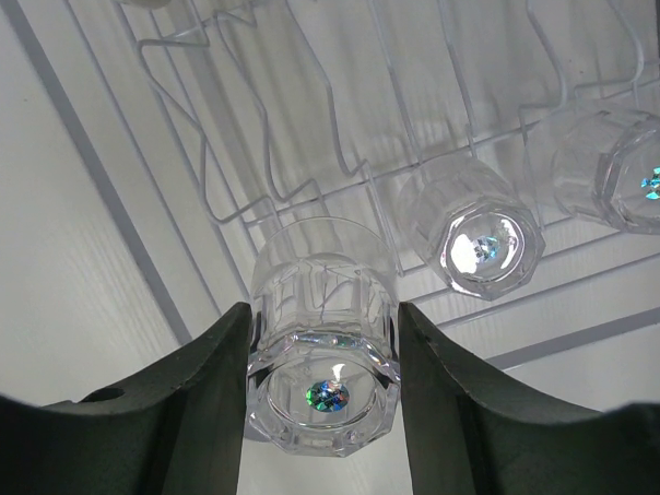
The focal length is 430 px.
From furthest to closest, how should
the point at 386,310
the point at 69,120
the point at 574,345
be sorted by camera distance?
1. the point at 574,345
2. the point at 69,120
3. the point at 386,310

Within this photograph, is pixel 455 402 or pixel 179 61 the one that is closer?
pixel 455 402

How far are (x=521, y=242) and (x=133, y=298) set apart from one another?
0.25m

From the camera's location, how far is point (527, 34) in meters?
0.24

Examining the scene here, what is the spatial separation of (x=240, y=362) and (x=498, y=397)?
0.07 m

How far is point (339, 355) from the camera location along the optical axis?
4.74 inches

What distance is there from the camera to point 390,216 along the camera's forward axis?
27.9 centimetres

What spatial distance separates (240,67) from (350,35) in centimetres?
6.6

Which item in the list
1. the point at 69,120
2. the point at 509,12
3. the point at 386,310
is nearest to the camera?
the point at 386,310

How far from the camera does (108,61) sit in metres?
0.25

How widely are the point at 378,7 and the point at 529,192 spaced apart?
14.5 cm

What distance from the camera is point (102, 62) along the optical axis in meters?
0.25

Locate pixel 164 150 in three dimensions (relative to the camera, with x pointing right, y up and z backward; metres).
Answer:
(-0.103, 0.060, -0.267)

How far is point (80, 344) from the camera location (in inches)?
12.20

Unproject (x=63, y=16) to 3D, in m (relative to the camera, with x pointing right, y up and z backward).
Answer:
(-0.151, 0.131, -0.244)

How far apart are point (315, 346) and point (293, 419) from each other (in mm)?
23

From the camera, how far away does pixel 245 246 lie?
286mm

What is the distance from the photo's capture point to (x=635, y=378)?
31.7 cm

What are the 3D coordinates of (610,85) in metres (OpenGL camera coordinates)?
(0.167, 0.096, -0.250)

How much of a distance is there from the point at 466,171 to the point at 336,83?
0.307 ft

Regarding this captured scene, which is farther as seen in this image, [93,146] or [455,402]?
[93,146]

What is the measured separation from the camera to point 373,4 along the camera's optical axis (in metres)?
0.24

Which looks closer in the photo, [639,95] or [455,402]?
[455,402]
